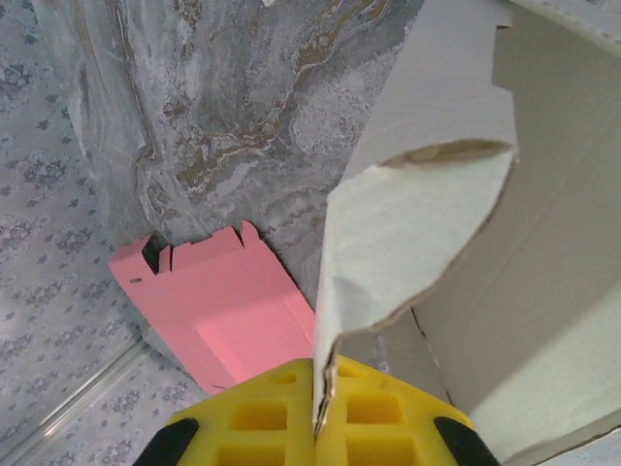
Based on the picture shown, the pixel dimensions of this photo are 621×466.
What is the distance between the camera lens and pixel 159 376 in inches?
29.39

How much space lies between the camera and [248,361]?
462 millimetres

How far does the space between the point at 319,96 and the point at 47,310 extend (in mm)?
544

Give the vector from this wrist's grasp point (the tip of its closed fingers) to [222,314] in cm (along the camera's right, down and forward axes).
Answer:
(-10.2, 5.6, 33.8)

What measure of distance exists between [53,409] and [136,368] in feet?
0.472

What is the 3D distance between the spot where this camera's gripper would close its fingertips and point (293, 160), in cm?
20.2

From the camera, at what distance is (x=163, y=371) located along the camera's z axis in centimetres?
75.4

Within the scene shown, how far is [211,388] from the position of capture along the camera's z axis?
570 mm

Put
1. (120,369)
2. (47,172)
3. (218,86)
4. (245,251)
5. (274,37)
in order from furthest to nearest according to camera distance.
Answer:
(120,369)
(47,172)
(245,251)
(218,86)
(274,37)

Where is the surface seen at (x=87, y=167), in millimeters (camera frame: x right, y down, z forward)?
(-273, -81, 459)

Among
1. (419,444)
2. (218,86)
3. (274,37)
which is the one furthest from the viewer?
(218,86)

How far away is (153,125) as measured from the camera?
34.2 cm

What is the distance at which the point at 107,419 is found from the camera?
678 millimetres

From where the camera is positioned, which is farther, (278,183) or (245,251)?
(245,251)

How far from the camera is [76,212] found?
20.38 inches

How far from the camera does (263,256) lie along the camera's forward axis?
348 millimetres

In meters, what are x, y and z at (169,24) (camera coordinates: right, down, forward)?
(-0.101, -0.148, 0.267)

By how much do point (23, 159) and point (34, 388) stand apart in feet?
1.297

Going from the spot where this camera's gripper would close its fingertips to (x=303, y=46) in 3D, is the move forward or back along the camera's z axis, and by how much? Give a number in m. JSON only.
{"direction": "forward", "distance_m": 0.128}

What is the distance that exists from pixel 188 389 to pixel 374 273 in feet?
2.543

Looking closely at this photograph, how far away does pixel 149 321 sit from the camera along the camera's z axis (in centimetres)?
54.8

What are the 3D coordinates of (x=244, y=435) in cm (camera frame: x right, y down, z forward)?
(-1.1, 3.2, 6.0)

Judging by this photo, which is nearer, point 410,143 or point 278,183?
point 410,143

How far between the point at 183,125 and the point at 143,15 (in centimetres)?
8.4

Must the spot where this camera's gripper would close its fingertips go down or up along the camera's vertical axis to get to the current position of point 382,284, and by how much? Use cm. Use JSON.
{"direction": "up", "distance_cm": 2.7}

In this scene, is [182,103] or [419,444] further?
[182,103]

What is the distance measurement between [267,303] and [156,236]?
0.578 ft
